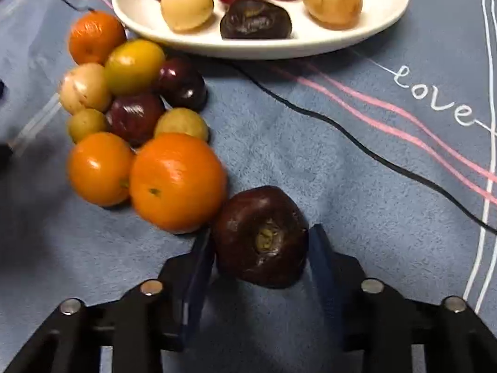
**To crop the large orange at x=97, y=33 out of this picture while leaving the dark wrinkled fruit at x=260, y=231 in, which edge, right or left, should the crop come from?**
left

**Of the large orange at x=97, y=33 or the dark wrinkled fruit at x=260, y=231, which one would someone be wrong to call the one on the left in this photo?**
the dark wrinkled fruit

